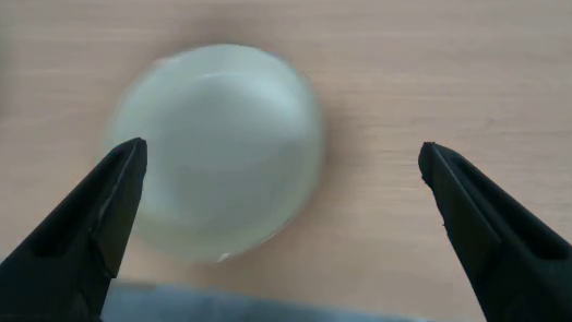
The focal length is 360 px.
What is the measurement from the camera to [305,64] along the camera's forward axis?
0.861 ft

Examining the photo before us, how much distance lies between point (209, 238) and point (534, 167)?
0.201 m

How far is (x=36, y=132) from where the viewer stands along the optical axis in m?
0.280

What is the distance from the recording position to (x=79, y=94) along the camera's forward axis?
11.19 inches

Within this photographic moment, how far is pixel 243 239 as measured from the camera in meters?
0.214

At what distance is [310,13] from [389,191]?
0.147m

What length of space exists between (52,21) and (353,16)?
0.878ft

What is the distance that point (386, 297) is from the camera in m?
0.213

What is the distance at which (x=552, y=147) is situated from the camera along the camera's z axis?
0.225 metres

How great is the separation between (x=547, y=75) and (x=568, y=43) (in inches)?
1.08

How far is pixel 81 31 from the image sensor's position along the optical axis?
11.91 inches

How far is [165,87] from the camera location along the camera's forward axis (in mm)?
259

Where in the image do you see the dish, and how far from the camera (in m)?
(206, 151), 0.251 m

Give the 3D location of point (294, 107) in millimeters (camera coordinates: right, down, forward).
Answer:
(5, -36, 244)

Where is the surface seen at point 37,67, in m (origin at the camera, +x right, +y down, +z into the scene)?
(-0.220, -0.083, 0.298)
